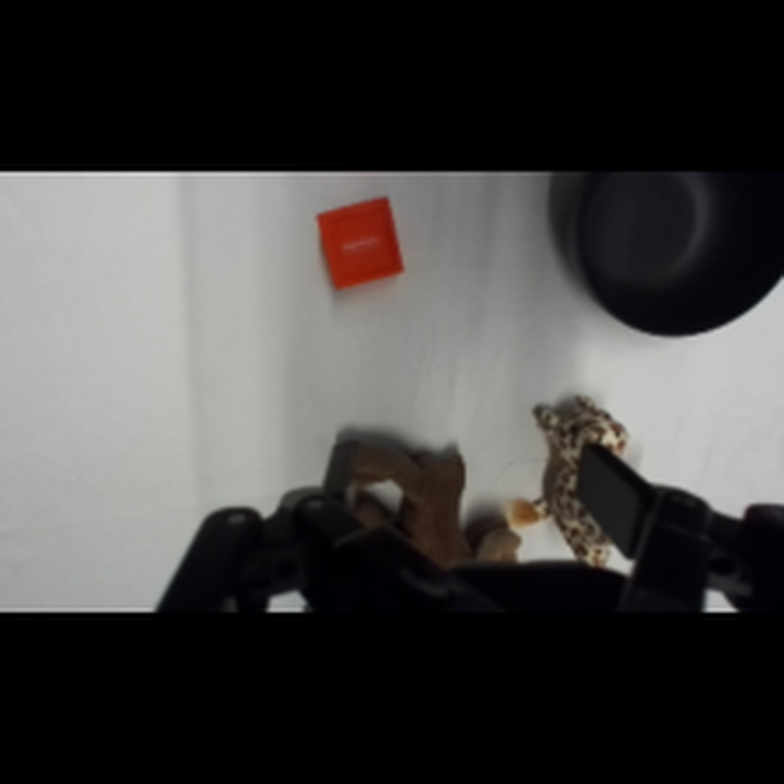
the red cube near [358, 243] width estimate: 55 mm
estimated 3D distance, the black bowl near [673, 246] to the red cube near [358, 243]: 277 mm
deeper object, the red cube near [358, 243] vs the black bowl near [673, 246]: the black bowl
